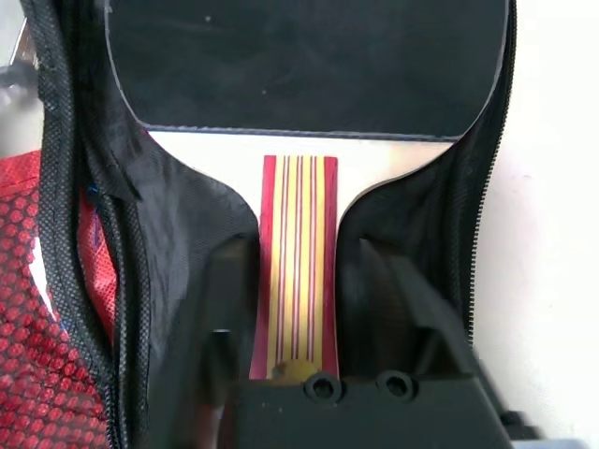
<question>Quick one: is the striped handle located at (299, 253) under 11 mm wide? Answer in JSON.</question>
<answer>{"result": false}</answer>
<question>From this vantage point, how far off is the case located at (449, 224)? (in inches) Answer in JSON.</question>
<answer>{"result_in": 5.0}</answer>
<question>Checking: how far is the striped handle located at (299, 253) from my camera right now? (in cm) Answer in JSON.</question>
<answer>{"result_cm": 11.7}</answer>
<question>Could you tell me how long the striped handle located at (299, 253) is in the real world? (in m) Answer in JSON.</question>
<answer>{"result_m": 0.067}</answer>
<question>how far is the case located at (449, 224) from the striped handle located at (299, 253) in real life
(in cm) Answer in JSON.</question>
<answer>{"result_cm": 5.4}</answer>
